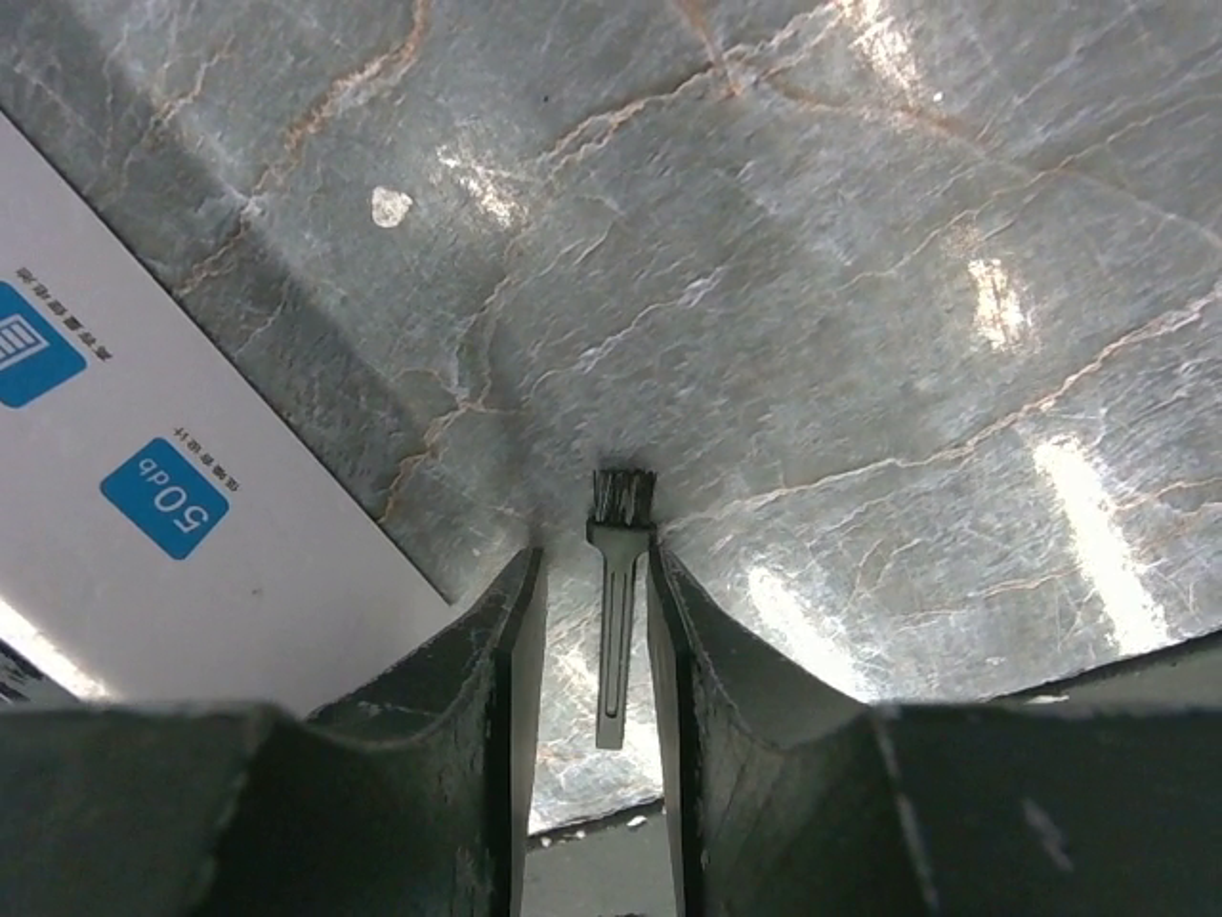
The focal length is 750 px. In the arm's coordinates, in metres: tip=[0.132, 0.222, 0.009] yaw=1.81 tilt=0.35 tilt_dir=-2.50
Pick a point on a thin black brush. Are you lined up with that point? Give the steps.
Thin black brush: at (617, 530)
Spot straight below the gripper: (598, 561)
Offset right in the image ≈ 0.004 m
Offset up in the image ≈ 0.009 m
Image right, in the arm's axes = (cos(yaw), sin(yaw)) = (cos(1.81), sin(1.81)) = (-0.237, 0.972)
Image up, in the arm's axes = (-sin(yaw), cos(yaw)) = (-0.972, -0.237)
Move = offset right × image right + offset up × image up = 0.004 × (-0.237, 0.972) + 0.009 × (-0.972, -0.237) = (-0.010, 0.002) m
New position = tip + move = (0.132, 0.222) + (-0.010, 0.002) = (0.122, 0.224) m
Length of the move = √((-0.010)² + 0.002²) = 0.010 m
Lined up (within 0.02 m)? 0.010 < 0.02, so yes
